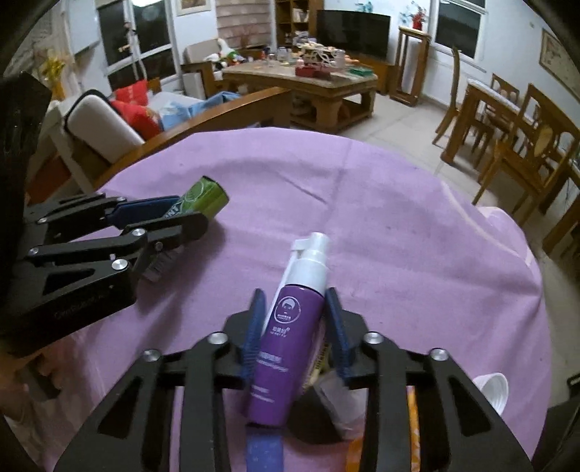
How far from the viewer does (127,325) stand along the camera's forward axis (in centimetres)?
11.4

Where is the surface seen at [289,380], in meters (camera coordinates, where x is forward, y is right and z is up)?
(0.085, -0.001, -0.060)

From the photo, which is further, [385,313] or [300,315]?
[385,313]

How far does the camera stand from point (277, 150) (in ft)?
0.651

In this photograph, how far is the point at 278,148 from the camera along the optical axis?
0.200 meters

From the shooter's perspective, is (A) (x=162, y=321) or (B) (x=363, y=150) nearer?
(A) (x=162, y=321)

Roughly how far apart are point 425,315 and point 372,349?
69 millimetres

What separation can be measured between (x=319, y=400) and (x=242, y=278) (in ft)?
0.278

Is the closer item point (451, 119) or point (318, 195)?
point (318, 195)

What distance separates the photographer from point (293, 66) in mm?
1573

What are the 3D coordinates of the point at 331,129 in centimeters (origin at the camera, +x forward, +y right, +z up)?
(152.5, 29.7, 86.7)

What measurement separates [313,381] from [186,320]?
82 millimetres

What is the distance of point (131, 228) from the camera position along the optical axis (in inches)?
4.12

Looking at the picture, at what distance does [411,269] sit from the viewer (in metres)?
0.132

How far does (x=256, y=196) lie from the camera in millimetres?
172

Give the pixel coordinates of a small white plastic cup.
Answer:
(493, 390)

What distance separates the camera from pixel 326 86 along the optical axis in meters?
1.242

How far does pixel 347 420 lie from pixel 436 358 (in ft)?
0.191
